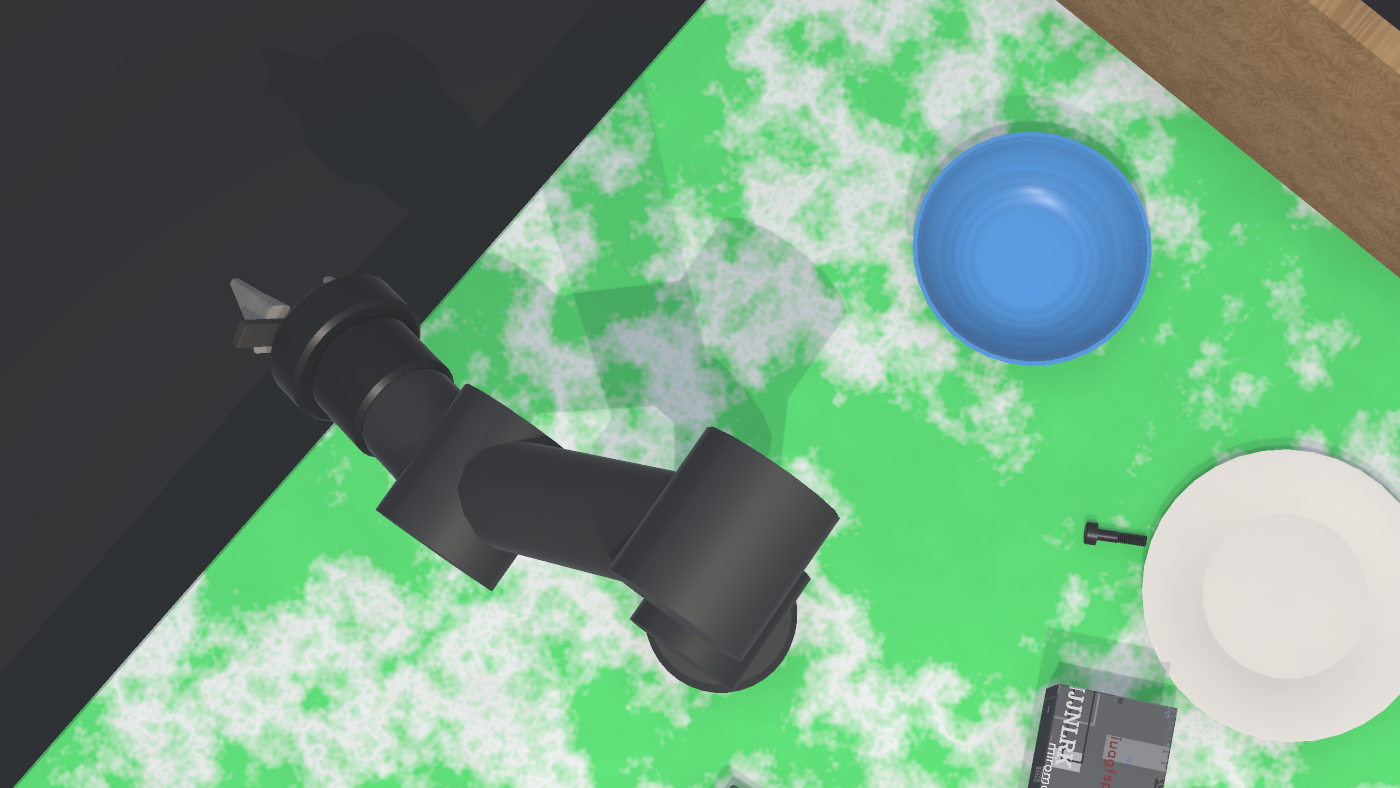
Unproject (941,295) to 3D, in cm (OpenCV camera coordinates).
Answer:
(16.2, -6.6, 184.3)

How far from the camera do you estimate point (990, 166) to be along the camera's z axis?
73.10 inches

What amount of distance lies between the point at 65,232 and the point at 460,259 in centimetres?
38.2

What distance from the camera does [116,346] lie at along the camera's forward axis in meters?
2.628

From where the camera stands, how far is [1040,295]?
186.2 centimetres

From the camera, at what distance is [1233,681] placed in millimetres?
1817

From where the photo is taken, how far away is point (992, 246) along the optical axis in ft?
6.128

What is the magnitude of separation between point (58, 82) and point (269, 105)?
20.7 centimetres

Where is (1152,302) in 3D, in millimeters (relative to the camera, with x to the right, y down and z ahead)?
(307, -62, 1865)

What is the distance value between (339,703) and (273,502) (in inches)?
5.62

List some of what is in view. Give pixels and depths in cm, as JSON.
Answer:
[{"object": "bolt", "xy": [1110, 536], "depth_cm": 183.0}, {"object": "bowl", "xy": [1032, 248], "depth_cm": 186.7}]

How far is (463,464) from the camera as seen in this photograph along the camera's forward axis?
1442mm

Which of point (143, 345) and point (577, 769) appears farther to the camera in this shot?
point (143, 345)

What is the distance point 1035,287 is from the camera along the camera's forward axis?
6.113 ft

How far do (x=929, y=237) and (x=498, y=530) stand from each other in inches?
20.89

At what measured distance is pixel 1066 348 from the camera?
6.009ft

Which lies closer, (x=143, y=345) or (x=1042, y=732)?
(x=1042, y=732)
